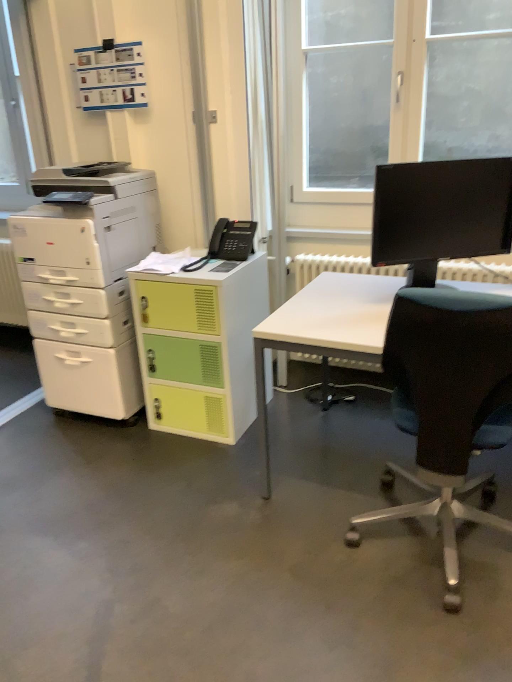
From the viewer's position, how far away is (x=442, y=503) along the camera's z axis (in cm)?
192

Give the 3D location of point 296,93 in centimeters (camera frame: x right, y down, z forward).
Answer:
(22, -128, 304)

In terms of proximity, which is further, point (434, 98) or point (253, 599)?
point (434, 98)

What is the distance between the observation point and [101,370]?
275cm

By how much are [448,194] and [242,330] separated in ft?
3.56

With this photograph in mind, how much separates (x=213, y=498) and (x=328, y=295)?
943 mm

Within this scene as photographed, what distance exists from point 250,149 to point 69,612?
7.33ft

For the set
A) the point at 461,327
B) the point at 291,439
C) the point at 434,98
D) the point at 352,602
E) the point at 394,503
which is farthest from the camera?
the point at 434,98

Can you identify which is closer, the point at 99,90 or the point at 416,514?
the point at 416,514

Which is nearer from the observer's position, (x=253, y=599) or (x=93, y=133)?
(x=253, y=599)

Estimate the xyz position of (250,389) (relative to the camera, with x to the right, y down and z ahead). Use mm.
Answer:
(-21, 273, 2797)

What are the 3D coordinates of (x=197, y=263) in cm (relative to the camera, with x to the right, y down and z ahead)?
(-27, -32, 263)

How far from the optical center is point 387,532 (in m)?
2.05

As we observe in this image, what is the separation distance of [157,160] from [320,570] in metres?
2.10

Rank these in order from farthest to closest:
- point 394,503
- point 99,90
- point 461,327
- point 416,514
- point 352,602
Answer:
point 99,90, point 394,503, point 416,514, point 352,602, point 461,327

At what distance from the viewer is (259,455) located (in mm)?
2578

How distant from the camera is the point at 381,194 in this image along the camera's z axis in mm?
2041

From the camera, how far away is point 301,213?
10.6 feet

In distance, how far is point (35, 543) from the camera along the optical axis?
2.10 m

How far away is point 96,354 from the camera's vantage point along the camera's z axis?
2.72 metres

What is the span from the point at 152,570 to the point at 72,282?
1.33m

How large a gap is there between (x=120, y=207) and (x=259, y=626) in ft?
5.94

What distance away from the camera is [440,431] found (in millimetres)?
1718
